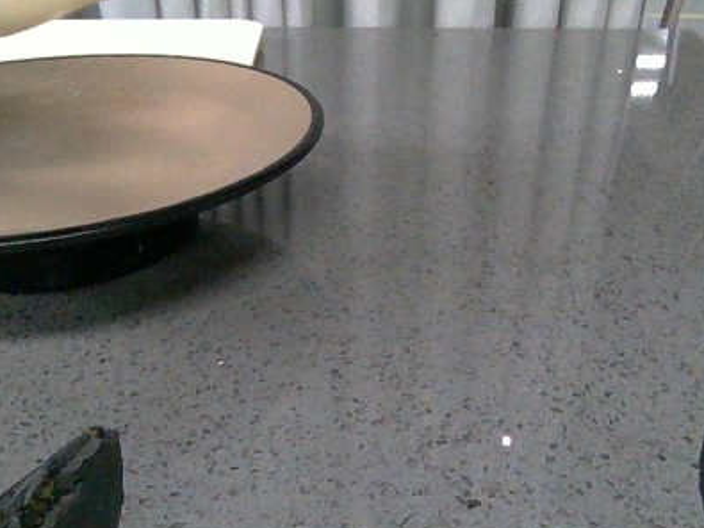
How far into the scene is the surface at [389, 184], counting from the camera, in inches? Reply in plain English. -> The image puts the surface at [389, 184] at a depth of 14.1 inches.
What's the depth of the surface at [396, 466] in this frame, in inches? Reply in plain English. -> Along the camera's viewing axis, the surface at [396, 466] is 7.3 inches out.
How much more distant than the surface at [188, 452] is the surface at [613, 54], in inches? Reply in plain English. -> The distance from the camera to the surface at [613, 54] exceeds that to the surface at [188, 452] by 16.8 inches.
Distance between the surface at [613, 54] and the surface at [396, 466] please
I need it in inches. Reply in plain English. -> Measured point to point, the surface at [613, 54] and the surface at [396, 466] are 21.0 inches apart.
